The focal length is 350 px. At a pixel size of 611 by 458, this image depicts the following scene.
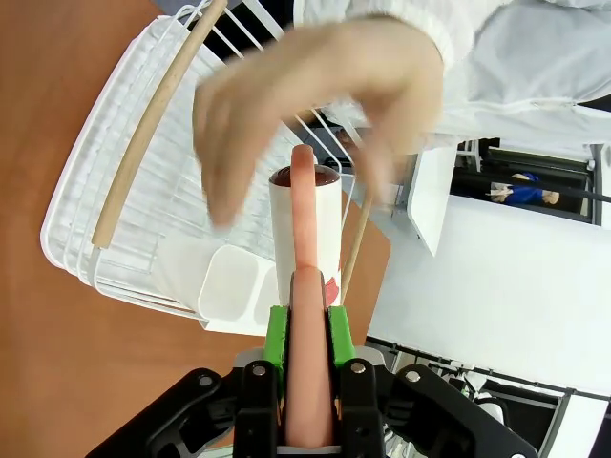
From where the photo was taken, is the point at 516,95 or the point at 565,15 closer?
the point at 565,15

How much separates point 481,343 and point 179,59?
1.601m

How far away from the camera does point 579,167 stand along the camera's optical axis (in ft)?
11.887

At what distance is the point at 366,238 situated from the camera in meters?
0.940

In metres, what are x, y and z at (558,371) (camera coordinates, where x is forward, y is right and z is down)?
(1.175, 1.151, 0.619)

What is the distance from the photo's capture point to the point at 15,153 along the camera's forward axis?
0.799 feet

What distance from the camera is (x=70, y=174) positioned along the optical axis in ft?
0.978

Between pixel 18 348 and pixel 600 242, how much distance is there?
1973 mm

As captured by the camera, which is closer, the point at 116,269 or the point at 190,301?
the point at 190,301

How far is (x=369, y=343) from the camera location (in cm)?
169.2

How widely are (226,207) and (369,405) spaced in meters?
0.125

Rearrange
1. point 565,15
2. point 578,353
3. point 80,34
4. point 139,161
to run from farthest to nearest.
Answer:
point 578,353 > point 565,15 > point 80,34 > point 139,161

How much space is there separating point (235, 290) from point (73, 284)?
18.5 cm

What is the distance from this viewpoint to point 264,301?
0.377m

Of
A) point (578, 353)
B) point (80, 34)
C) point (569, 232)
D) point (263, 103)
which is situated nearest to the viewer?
point (263, 103)

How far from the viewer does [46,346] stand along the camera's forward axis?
0.292 m

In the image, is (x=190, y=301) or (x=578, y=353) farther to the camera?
(x=578, y=353)

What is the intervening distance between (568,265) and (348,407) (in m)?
1.714

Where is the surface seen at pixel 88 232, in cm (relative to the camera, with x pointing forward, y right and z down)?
(32.1, -23.0, -0.2)

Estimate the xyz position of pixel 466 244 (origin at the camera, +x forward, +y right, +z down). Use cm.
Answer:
(155.8, 78.7, 4.9)

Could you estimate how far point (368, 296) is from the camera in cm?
102.4

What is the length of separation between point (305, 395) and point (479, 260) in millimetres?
1635

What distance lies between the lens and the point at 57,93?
0.875 feet
